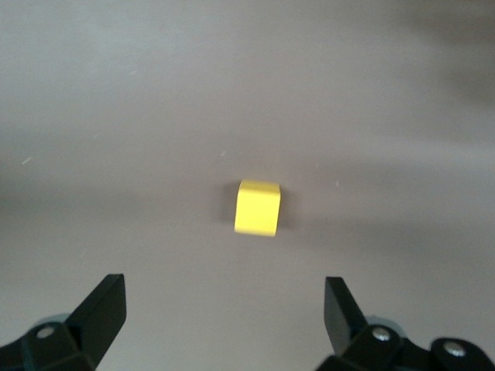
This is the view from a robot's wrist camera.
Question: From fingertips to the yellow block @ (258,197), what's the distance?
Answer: 23.5 cm from the fingertips.

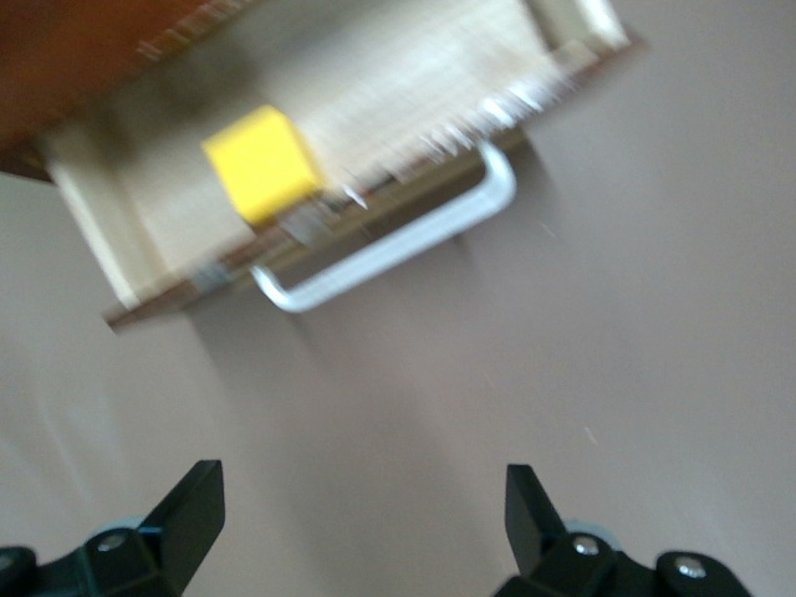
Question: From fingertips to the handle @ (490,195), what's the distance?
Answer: 18.9 cm from the fingertips.

